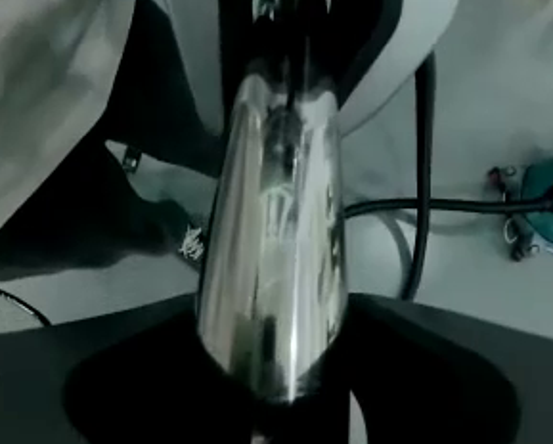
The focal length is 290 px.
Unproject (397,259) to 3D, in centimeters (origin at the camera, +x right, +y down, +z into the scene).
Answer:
(39.4, 13.3, 92.7)

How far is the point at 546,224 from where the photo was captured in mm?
794

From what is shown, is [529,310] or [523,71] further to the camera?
[523,71]

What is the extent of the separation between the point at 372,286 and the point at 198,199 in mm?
635

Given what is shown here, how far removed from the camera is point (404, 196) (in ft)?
3.153

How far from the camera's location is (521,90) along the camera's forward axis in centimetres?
105.6

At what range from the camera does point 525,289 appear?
910 millimetres

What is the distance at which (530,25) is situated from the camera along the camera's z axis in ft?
3.781

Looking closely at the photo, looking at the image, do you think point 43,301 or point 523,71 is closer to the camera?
point 43,301

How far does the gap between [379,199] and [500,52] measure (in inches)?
44.74

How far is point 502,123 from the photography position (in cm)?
101.9

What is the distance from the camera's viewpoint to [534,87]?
41.92 inches

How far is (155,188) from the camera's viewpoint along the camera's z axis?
971 millimetres

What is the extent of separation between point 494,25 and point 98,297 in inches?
89.40

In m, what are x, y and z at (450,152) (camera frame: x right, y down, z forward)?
(0.677, -0.247, 0.992)

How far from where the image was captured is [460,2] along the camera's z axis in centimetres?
115.5

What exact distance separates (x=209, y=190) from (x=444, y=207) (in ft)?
2.631

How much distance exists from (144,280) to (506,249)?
1.290 metres

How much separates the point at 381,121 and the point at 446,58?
542mm

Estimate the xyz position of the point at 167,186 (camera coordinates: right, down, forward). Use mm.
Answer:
(-380, -114, 976)
